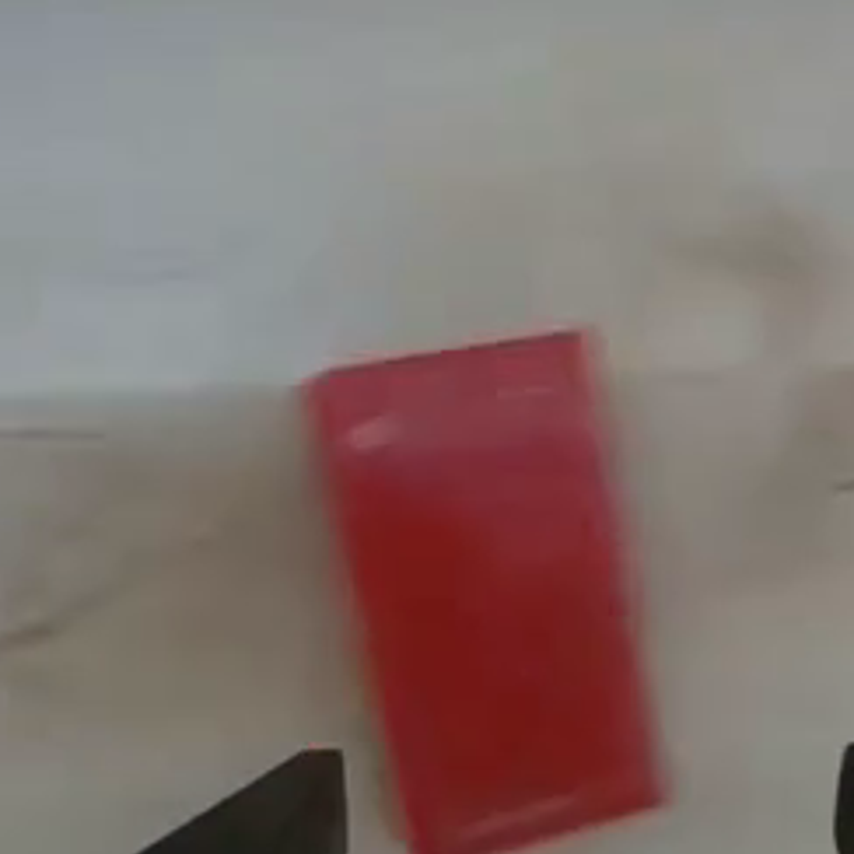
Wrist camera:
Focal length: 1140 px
If you measured the red block with a tape, what would you get along its longest side?
=> I make the red block about 6 centimetres.
Width of the red block please.
=> 3 centimetres wide.
